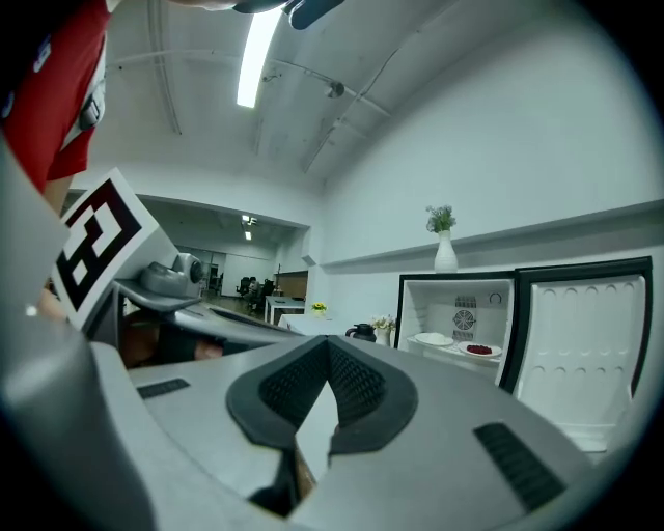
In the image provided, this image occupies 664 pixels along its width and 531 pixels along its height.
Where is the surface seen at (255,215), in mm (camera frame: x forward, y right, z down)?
(2269, -1168, -724)

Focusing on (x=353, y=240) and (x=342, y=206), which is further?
(x=342, y=206)

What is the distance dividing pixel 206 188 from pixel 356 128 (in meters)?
2.279

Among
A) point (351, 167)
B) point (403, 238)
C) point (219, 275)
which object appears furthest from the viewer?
point (219, 275)

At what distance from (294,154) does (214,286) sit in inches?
225.50

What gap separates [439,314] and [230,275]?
21.470 feet

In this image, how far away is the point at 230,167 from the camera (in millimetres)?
2050

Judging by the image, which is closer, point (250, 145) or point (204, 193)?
point (204, 193)

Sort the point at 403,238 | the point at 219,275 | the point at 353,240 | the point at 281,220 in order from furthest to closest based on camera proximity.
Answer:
the point at 219,275, the point at 281,220, the point at 353,240, the point at 403,238

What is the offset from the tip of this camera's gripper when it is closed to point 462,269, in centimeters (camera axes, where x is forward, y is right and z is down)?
(68.5, 81.2, -0.5)

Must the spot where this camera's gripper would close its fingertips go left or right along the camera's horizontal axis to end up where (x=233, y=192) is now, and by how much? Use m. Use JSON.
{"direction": "left", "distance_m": 1.475}

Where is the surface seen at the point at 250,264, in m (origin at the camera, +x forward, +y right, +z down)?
(5.836, -3.170, 0.144)

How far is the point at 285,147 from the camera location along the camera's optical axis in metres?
2.262

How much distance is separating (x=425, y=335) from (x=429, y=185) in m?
1.005

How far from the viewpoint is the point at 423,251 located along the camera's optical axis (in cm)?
111.7

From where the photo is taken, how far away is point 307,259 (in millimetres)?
2712

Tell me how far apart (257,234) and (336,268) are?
4.739 meters

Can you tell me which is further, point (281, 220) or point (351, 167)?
point (281, 220)

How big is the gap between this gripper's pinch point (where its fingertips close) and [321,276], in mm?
2460

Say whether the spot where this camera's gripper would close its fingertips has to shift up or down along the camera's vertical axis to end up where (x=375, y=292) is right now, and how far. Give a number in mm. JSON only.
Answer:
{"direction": "down", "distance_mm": 267}

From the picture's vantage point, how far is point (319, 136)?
79.24 inches

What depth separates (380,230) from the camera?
1.394 m

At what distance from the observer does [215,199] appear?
193.1 centimetres

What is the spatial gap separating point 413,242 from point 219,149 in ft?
10.203

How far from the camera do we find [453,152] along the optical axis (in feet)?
2.535

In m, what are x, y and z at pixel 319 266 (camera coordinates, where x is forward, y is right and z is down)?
(2.580, -0.187, 0.077)

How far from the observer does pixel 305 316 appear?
186.6 centimetres
